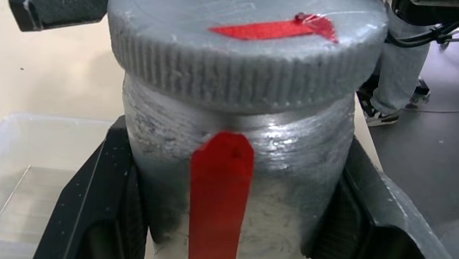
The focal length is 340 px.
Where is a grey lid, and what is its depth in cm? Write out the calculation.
Location: (164, 11)
Edges: (111, 34), (385, 34)
Span in pixels = 385 - 111 = 274 px
Real span ~ 4.6 cm
Depth = focal length * real span / span in pixels = 340 * 4.6 / 274 = 5.7 cm
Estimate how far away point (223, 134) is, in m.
0.05
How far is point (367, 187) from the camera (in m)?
0.06
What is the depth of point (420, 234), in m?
0.06
